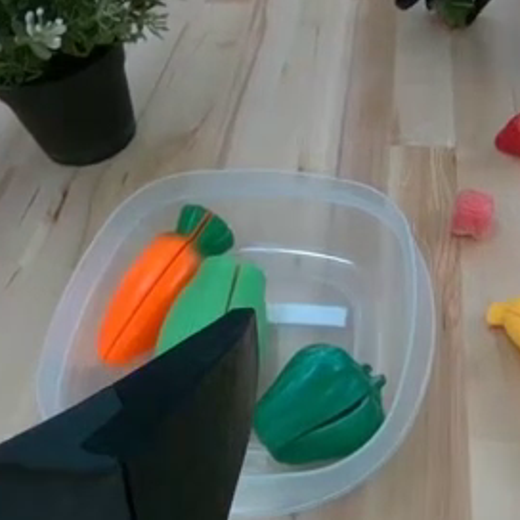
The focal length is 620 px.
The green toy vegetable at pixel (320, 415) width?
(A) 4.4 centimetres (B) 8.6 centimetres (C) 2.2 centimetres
A
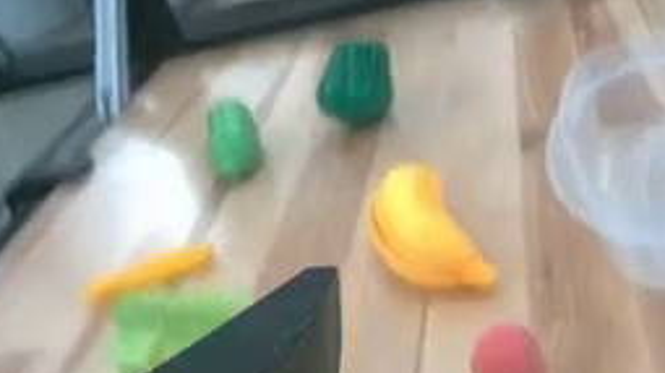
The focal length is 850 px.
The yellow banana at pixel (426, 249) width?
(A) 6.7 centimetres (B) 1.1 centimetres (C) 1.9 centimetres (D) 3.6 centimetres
D
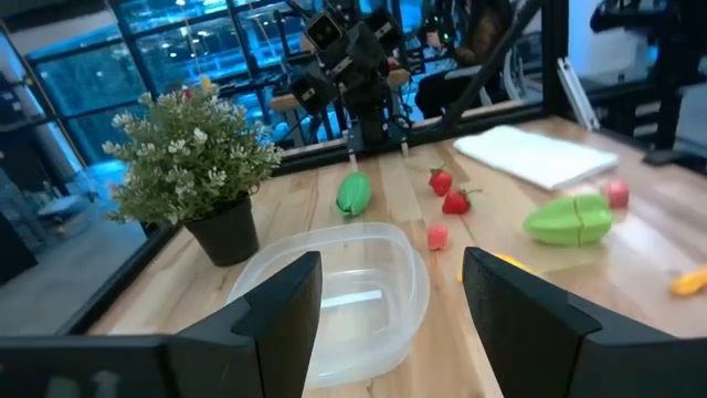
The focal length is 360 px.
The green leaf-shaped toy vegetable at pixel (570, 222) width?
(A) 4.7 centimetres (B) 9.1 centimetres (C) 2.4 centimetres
A
